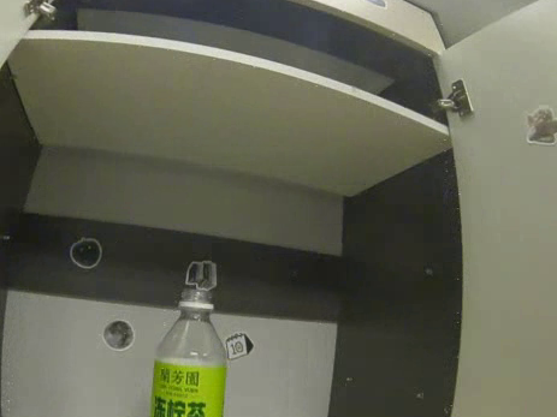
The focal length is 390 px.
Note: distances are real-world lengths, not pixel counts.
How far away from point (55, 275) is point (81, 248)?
0.052m

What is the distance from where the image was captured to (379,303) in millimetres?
487

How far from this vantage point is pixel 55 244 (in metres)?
0.441

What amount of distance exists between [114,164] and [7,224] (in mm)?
175

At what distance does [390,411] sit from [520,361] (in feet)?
0.679

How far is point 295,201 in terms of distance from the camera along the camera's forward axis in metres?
0.593

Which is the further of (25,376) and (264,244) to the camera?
(264,244)

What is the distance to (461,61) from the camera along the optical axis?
41.5 cm

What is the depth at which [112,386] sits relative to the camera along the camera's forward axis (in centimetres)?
41.4

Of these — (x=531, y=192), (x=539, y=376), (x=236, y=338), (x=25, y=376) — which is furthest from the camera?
(x=236, y=338)

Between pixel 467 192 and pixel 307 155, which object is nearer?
pixel 467 192

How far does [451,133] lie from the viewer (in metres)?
0.418

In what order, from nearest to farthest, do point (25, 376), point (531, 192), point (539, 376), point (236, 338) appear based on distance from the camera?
point (539, 376) < point (531, 192) < point (25, 376) < point (236, 338)

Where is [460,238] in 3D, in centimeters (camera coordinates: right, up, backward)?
(19.1, -2.7, -38.0)

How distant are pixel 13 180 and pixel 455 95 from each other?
52.3cm

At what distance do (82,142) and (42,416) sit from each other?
16.26 inches

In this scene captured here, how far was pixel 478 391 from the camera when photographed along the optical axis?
0.289 metres

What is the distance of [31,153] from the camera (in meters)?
0.428

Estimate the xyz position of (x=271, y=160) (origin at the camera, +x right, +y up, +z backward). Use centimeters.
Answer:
(-0.9, 7.5, -52.4)

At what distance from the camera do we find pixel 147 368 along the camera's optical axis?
0.440 meters

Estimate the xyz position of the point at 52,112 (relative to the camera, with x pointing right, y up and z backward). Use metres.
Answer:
(-0.253, 0.143, -0.386)

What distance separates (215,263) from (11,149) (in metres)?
0.314

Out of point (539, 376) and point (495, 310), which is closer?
point (539, 376)
